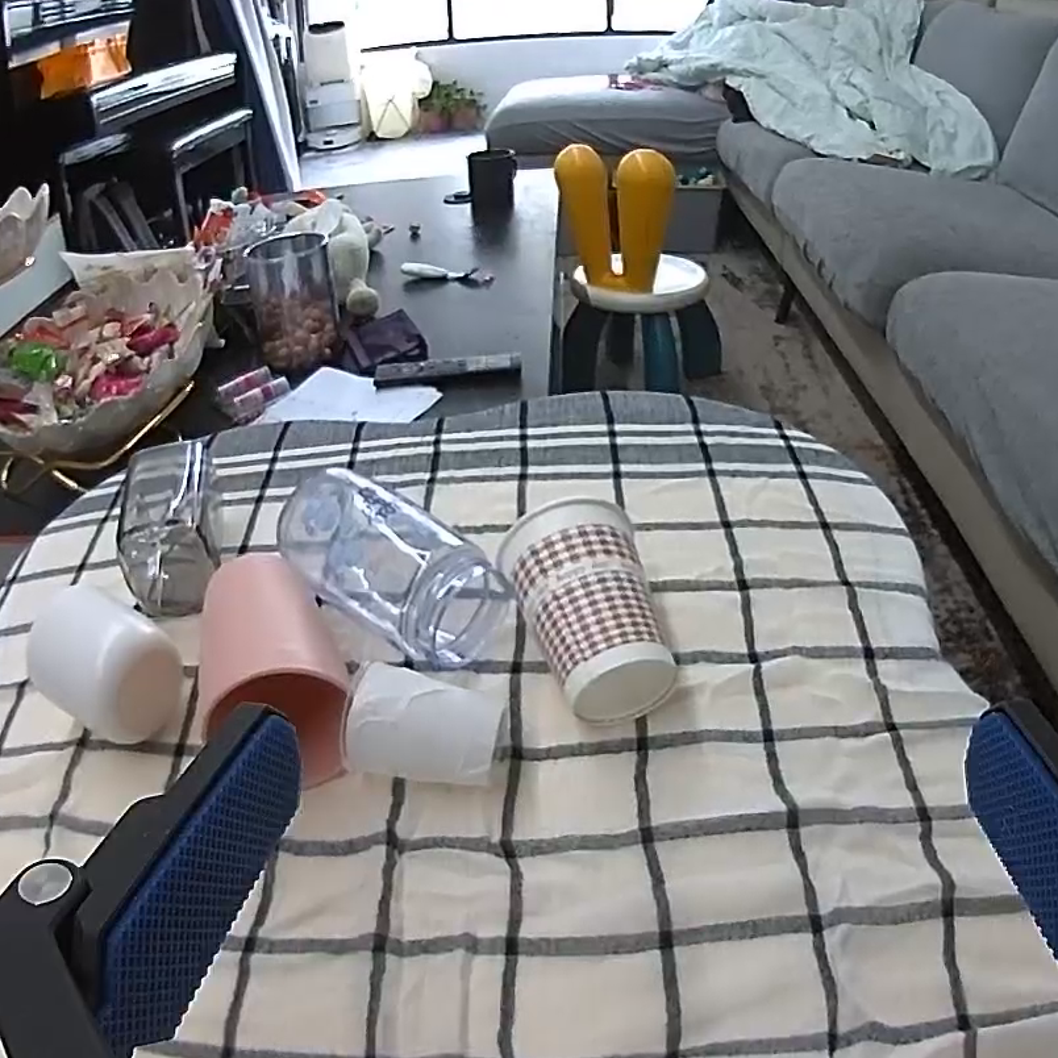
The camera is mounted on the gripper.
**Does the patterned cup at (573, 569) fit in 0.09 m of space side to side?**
yep

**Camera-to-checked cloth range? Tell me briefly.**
Roughly 0.259 m.

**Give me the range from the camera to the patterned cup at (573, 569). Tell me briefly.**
0.374 m.

